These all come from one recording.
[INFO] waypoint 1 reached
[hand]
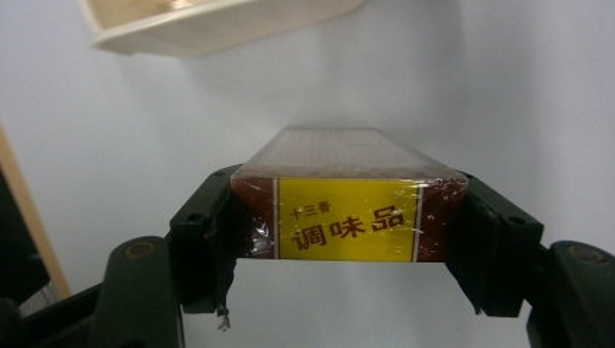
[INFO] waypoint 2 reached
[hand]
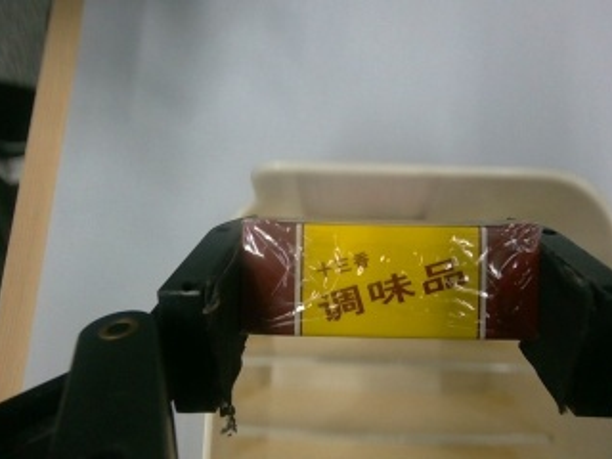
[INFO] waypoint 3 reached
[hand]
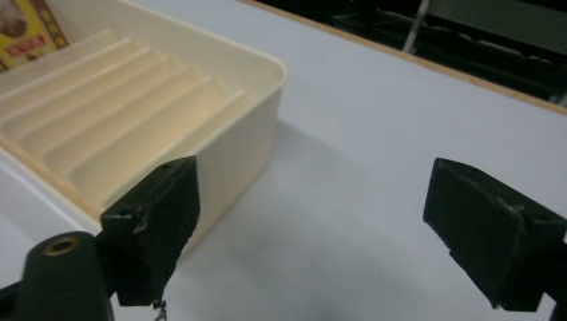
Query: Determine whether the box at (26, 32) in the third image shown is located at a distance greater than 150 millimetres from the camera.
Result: yes
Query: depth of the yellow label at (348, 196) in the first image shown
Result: 68 millimetres
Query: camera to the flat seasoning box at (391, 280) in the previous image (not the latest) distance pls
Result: 69 millimetres
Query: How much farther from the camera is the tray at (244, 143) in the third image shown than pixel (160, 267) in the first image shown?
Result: 119 millimetres
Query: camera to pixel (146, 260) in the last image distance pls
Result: 64 millimetres
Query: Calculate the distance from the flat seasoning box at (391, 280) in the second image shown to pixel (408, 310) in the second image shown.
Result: 6 millimetres
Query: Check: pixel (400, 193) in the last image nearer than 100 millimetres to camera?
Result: no
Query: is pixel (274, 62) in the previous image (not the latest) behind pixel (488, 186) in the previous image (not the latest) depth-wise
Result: yes
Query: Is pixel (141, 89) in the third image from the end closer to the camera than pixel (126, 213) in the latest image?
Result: no
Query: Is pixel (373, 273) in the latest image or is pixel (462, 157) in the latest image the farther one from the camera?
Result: pixel (462, 157) in the latest image
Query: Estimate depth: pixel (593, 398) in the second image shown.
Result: 64 millimetres
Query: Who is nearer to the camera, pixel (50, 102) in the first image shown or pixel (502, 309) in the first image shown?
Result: pixel (502, 309) in the first image shown
